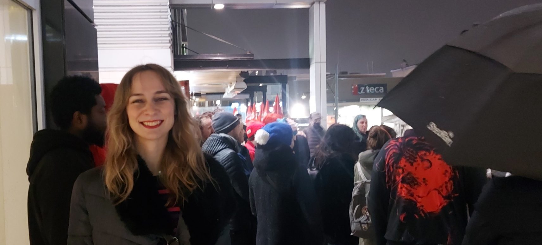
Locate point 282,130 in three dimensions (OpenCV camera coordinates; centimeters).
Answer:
(8, 6, 313)

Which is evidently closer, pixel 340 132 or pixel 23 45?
pixel 23 45

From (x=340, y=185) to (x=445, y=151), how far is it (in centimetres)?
215

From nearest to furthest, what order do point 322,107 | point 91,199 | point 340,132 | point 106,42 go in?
point 91,199 < point 340,132 < point 106,42 < point 322,107

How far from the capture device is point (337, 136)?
384cm

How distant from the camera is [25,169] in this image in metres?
2.44

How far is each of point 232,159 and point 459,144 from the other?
236 cm

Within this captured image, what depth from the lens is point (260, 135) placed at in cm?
310

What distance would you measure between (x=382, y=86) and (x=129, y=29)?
1612cm

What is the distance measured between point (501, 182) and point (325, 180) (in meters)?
1.99

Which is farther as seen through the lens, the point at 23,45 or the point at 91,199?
the point at 23,45

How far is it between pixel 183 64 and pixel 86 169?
7.99 m

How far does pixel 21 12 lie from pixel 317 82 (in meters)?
8.03

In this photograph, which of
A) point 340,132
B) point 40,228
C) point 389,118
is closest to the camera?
point 40,228

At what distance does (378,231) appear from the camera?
9.91ft

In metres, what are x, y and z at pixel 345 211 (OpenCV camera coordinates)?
(0.68, 0.83, 3.81)

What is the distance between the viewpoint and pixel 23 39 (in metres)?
2.38

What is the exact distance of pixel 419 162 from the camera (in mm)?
2753

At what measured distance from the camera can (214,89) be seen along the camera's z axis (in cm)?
1678

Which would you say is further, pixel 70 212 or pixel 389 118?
pixel 389 118

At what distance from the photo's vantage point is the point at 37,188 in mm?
1827

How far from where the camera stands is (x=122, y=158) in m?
1.58

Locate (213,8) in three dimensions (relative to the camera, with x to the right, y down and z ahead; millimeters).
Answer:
(-1347, -2642, 9459)
